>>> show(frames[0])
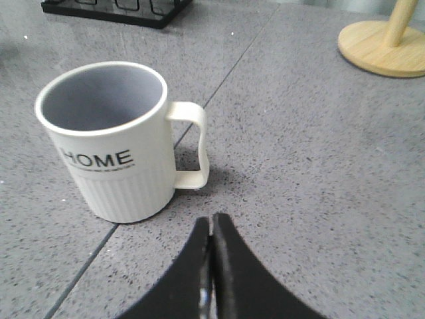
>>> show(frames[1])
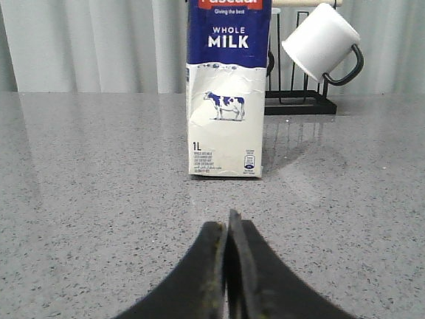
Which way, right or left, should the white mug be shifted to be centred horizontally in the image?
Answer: left
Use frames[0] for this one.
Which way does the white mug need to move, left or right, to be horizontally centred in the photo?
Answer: right
